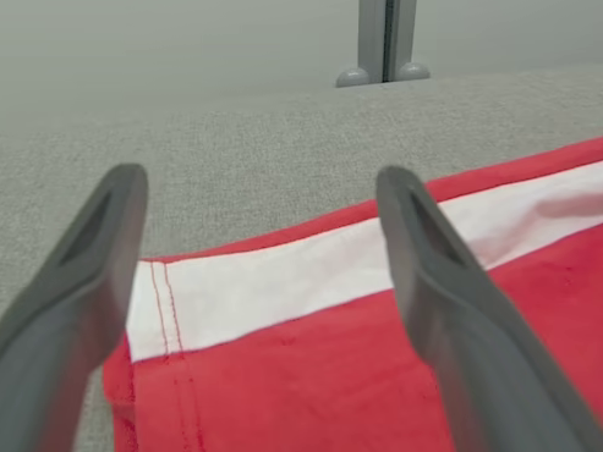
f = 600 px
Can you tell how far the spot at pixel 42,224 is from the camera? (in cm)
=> 28.8 cm.
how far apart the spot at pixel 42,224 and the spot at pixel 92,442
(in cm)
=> 12.8 cm.
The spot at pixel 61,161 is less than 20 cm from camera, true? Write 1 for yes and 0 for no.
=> 0
